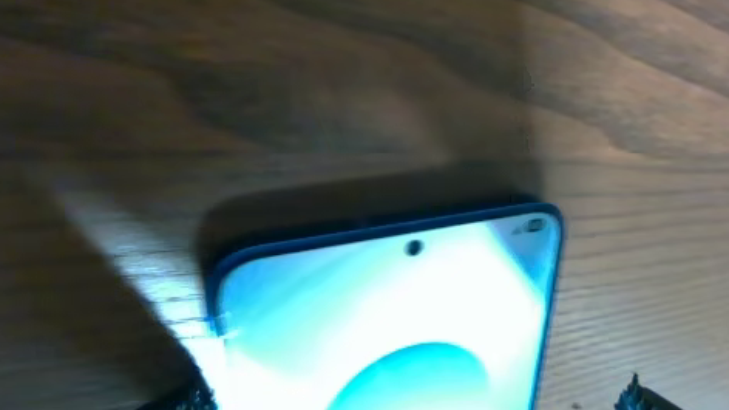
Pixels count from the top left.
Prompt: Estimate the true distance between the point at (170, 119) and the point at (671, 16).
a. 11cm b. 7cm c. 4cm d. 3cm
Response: a. 11cm

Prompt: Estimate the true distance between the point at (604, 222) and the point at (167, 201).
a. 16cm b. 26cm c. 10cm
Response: c. 10cm

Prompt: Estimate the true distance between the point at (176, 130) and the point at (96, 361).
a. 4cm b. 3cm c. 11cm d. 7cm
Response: a. 4cm

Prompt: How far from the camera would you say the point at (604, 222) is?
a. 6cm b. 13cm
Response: b. 13cm

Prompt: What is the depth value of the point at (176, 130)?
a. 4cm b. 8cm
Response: b. 8cm

